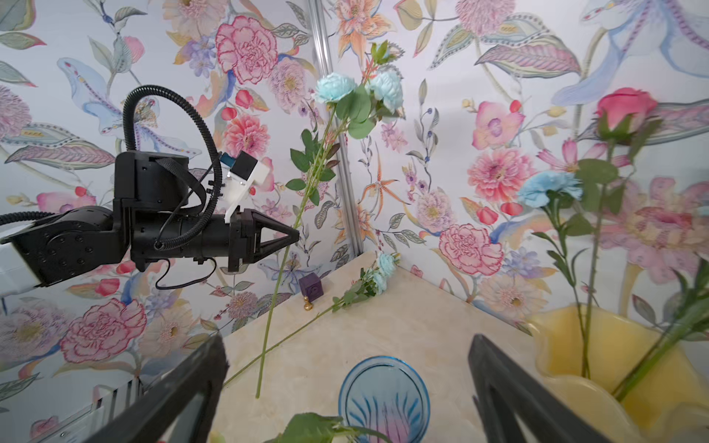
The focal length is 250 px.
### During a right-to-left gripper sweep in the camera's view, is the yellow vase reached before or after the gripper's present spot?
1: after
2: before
2

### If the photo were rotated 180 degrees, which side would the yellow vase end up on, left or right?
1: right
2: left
2

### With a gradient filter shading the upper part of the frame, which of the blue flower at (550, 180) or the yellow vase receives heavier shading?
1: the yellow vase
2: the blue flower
2

